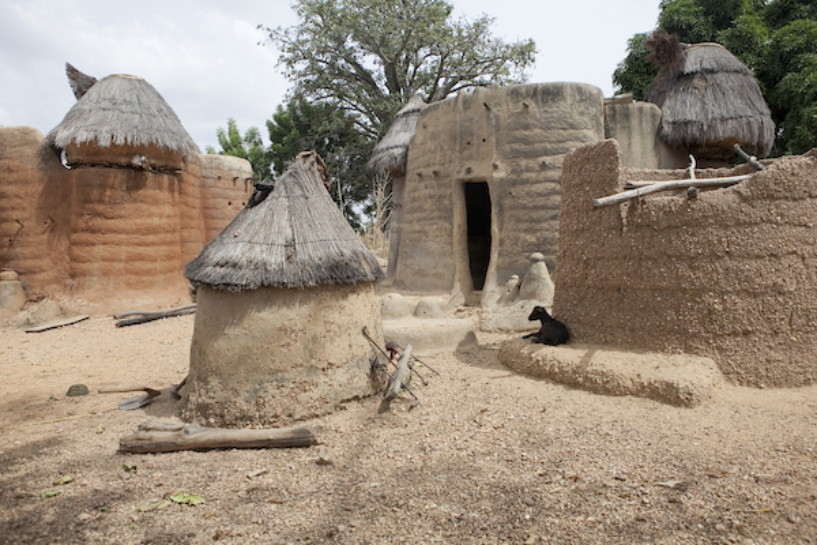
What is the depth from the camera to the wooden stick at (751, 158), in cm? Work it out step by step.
Edges: (733, 145), (764, 169)
True size parallel to the image plane ≈ 33.4 cm
Size in the image = √((764 − 733)² + (169 − 145)²) = 39 px
Focal length ≈ 590 px
Distance from the camera = focal length × true size / size in the image = 590 × 33.4 / 39 = 505.3 cm
